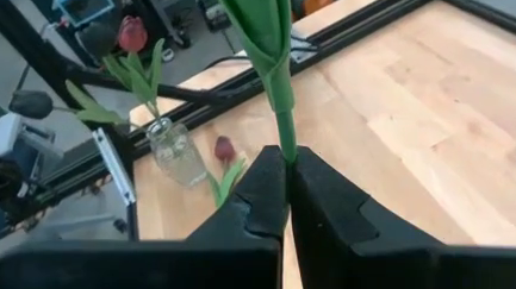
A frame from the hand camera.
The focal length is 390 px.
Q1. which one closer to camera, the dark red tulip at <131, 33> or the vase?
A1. The dark red tulip.

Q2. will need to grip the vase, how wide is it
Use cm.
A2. 6.5 centimeters.

